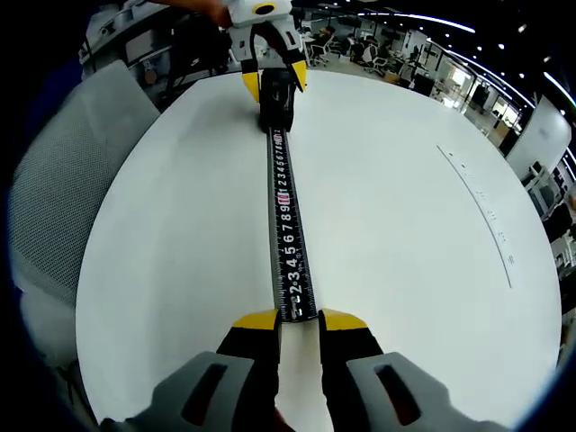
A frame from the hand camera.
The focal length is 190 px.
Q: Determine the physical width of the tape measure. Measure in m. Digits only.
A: 0.025
